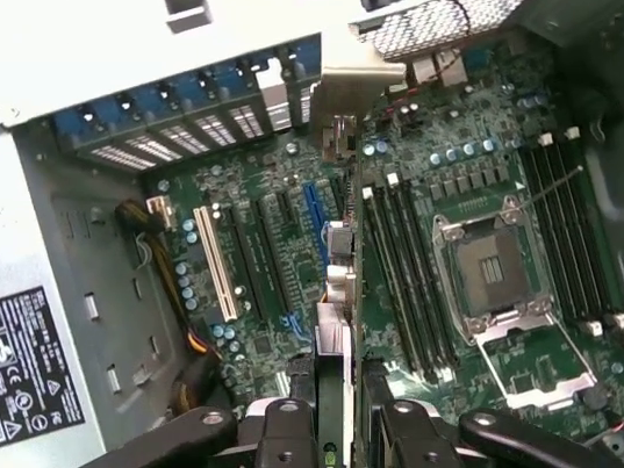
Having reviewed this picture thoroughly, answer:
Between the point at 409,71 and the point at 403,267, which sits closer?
the point at 409,71

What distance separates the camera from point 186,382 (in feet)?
0.921

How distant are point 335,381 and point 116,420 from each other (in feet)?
0.452

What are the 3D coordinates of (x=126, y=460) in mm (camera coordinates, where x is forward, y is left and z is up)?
(83, 34, -42)

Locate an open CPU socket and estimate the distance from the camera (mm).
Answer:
(494, 264), 347 mm

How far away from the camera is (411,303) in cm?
34.6

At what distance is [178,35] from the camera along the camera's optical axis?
194 millimetres

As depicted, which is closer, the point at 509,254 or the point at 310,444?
the point at 310,444

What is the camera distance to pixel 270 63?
0.236 m

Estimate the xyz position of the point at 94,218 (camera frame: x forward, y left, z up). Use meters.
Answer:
(0.257, 0.123, 0.009)

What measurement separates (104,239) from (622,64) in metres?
0.336

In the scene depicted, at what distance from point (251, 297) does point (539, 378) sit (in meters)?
0.229

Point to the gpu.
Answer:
(336,286)

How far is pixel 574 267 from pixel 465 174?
0.109m

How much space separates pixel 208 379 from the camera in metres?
0.292

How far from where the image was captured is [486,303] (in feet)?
1.132

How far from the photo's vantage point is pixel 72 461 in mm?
203

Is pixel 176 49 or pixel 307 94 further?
pixel 307 94

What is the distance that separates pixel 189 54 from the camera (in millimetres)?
195
